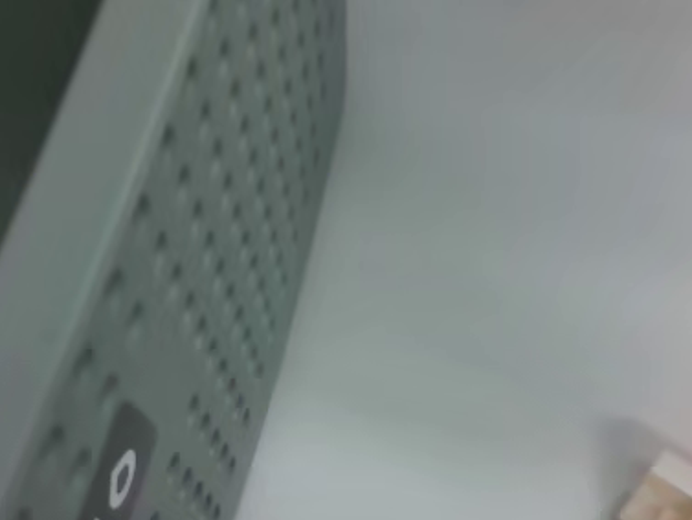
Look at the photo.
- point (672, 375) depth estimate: 26 cm
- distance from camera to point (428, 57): 30 cm
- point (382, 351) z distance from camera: 26 cm
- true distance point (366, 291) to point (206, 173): 12 cm
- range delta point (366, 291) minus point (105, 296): 14 cm
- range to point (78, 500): 13 cm
